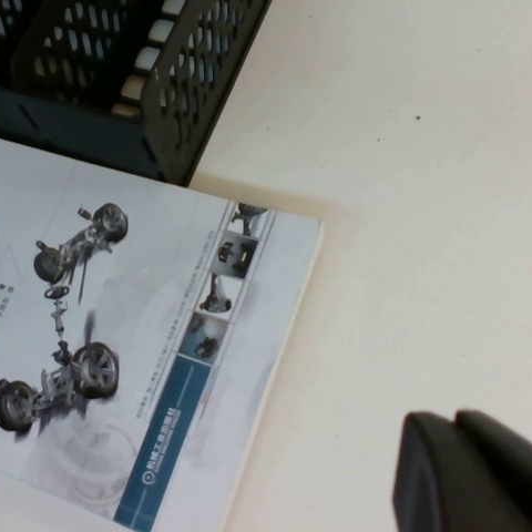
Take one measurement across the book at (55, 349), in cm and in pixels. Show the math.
Real size ~ 19.4 cm
Endpoints: (12, 476), (118, 171)
Apparent size = sqrt((118 - 12)**2 + (476 - 171)**2) = 323 px
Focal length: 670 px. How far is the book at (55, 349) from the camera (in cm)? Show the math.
Distance from the camera = focal length * real size / apparent size = 670 * 19.4 / 323 = 40.2 cm
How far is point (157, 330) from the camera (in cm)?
38.4
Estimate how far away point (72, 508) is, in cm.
39.0
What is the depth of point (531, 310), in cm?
37.5
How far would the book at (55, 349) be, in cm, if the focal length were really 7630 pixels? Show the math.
Distance from the camera = focal length * real size / apparent size = 7630 * 19.4 / 323 = 458.3 cm
